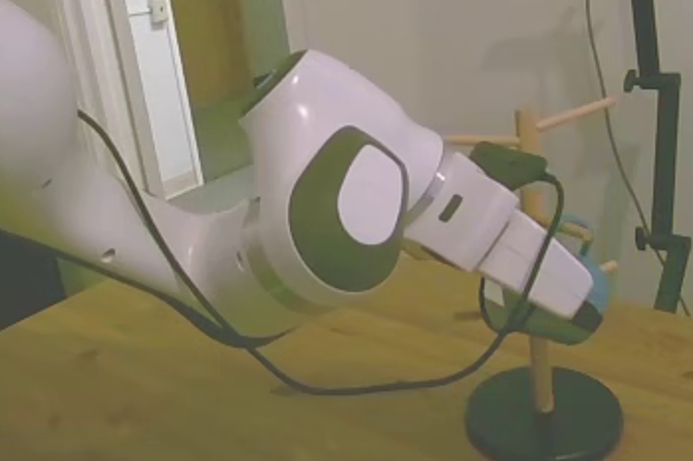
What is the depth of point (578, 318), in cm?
63.9
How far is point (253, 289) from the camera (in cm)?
50.3
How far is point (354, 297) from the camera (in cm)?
48.0
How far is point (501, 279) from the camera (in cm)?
52.3
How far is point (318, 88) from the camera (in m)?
0.523
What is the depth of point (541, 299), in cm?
52.5
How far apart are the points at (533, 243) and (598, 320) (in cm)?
17.2
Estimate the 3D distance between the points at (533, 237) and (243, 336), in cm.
21.4
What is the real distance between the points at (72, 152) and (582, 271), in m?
0.339
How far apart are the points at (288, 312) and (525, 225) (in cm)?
16.8
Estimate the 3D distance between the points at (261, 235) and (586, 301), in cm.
30.1
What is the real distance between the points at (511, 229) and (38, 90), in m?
0.312
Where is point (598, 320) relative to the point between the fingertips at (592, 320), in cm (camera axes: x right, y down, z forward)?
0.2, -0.3, -1.1
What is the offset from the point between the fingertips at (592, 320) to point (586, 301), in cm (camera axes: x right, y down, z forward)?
-1.2, -2.2, -2.2
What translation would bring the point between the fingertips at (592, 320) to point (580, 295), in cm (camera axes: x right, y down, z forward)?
-4.8, -4.8, -12.8
